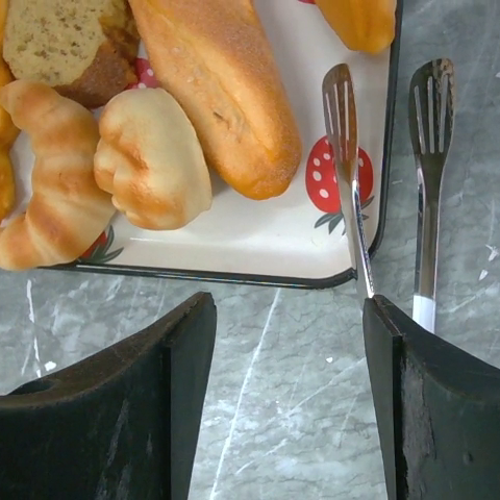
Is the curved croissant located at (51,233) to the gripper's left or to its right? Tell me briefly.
Left, no doubt.
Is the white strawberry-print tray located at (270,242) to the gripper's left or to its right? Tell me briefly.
Left, no doubt.
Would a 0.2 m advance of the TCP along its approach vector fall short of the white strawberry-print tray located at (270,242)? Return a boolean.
False
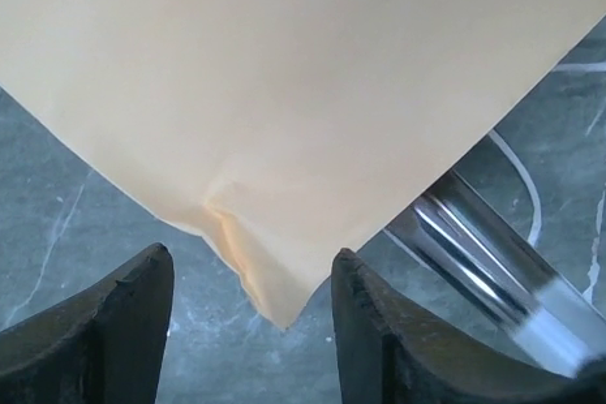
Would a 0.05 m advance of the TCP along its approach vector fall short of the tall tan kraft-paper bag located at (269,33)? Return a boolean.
True
